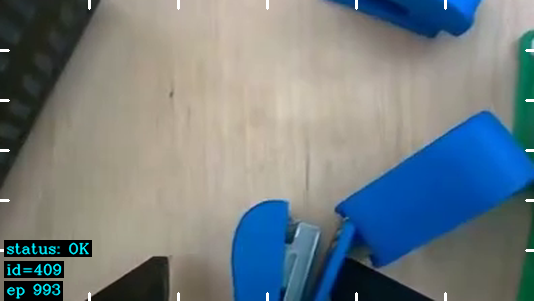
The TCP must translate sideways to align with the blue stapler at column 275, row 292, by 0.5 cm to the right.
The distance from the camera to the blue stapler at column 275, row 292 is 10.0 cm.
